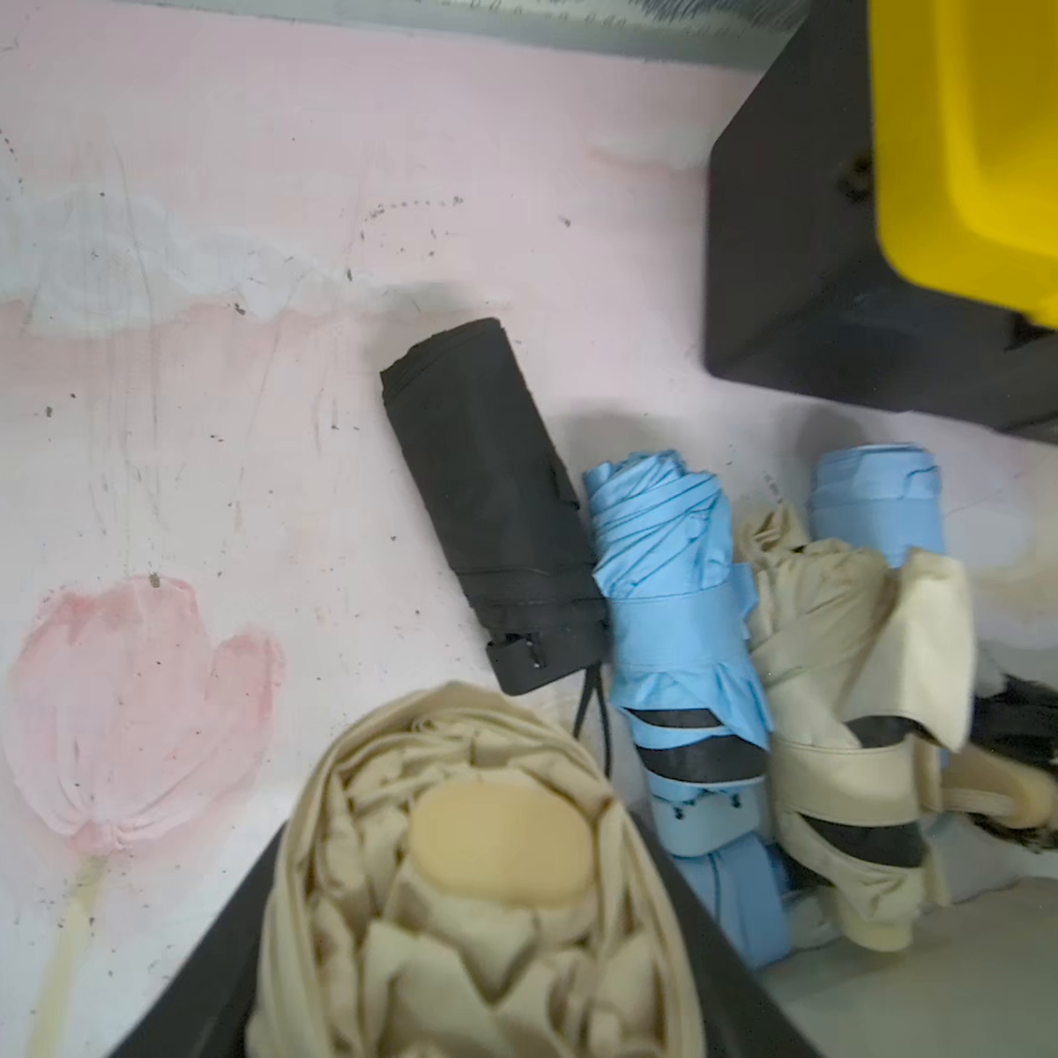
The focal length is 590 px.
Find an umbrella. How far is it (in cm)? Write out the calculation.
Location: (492, 479)
Edge pixels: (432, 337), (573, 672)
Size in pixels = sqrt((573 - 432)^2 + (672 - 337)^2) = 363 px
Physical size: about 15.2 cm
Distance = focal length * physical size / size in pixels = 590 * 15.2 / 363 = 24.7 cm
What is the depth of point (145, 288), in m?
0.29
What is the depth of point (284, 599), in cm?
27.6
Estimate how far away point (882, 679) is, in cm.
21.0
